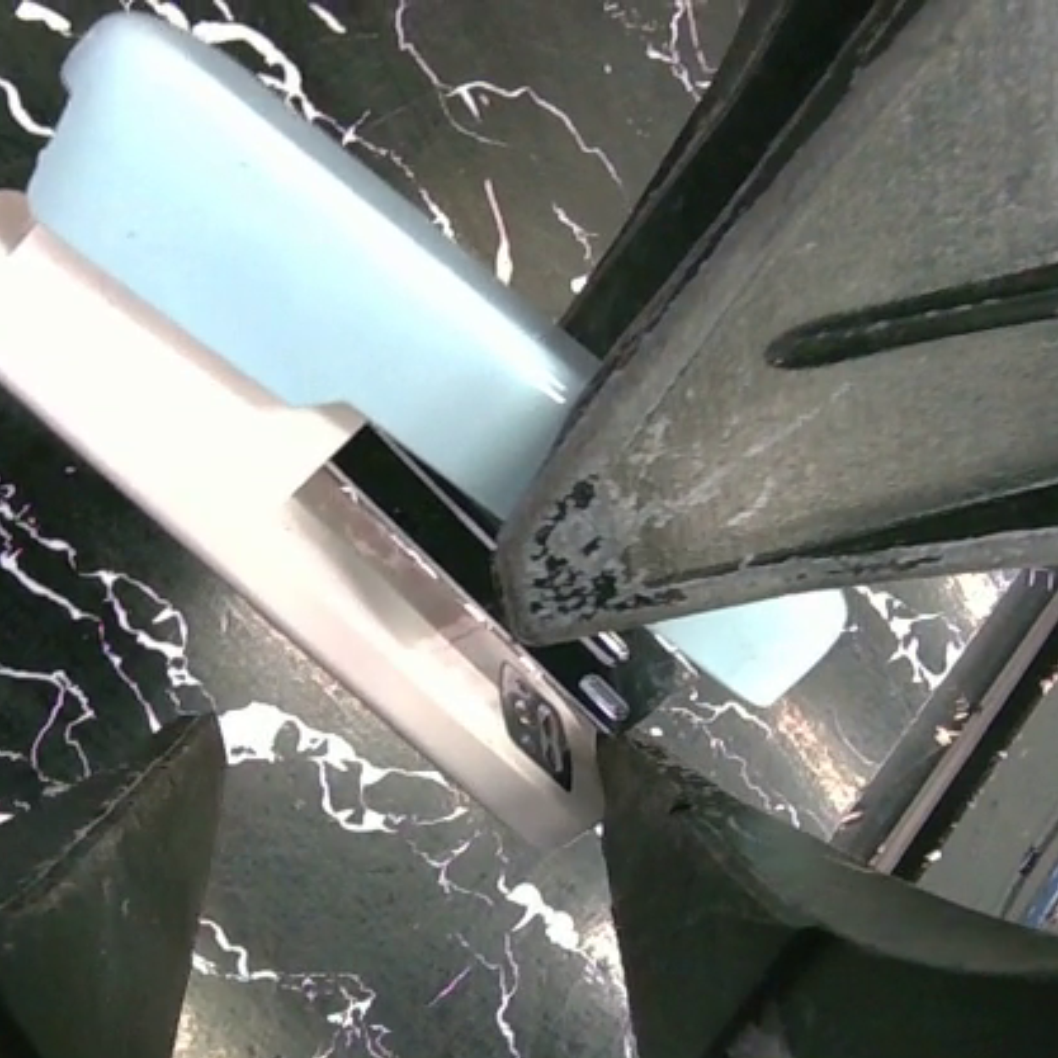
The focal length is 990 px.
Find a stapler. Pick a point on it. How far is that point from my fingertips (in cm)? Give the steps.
Where the fingertips would meet: at (404, 747), depth ≈ 14.9 cm
Stapler: at (206, 298), depth ≈ 9.6 cm
Ahead = object depth − fingertip depth = 9.6 − 14.9 = -5.3 cm
Right of the fingertips ≈ -1.9 cm
Down from the fingertips ≈ -5.0 cm
Distance = √(ahead² + right² + down²) = √((-5.3)² + (-1.9)² + (-5.0)²) = 7.5 cm
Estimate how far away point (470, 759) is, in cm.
12.5
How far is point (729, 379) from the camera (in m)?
0.094
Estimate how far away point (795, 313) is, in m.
0.091
